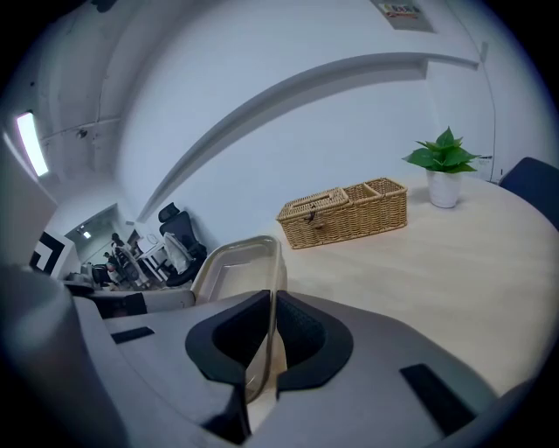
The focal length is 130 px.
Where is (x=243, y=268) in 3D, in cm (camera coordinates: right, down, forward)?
(-4.2, 5.4, 15.5)

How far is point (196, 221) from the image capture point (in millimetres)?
1622

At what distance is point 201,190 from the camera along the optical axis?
133.8cm

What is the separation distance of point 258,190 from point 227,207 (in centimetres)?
43.6

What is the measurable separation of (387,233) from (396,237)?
2.5cm

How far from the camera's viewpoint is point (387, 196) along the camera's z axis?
213 millimetres

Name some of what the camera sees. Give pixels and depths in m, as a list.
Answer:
- container (233,267): 0.158 m

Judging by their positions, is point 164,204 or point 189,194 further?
point 164,204

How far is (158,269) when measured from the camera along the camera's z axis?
1175 mm

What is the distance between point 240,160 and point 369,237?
1122 mm

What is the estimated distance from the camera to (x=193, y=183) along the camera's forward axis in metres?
1.32

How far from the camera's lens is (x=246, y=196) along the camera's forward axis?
122.4 centimetres

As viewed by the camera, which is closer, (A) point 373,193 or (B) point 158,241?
(A) point 373,193

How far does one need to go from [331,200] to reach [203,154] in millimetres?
1353

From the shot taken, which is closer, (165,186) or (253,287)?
(253,287)

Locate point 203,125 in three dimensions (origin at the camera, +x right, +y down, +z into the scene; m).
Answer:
(-0.596, -0.800, 0.841)

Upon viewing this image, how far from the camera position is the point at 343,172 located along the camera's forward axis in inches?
35.11

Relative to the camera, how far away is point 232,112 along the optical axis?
0.75 meters
